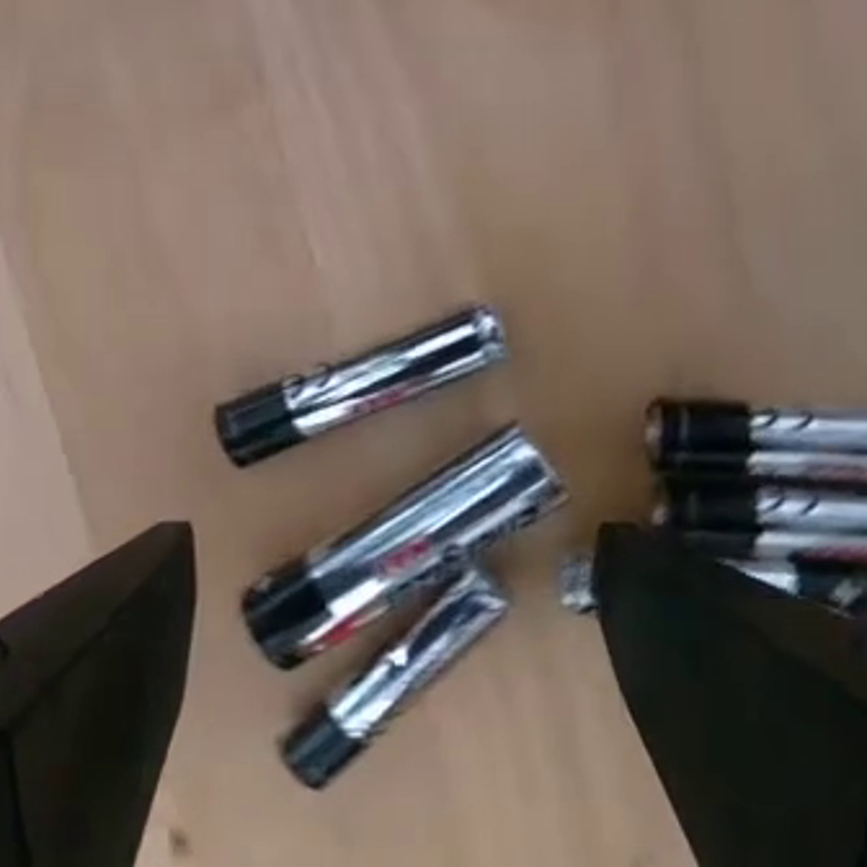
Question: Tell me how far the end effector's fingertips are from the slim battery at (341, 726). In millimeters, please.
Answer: 32 millimeters

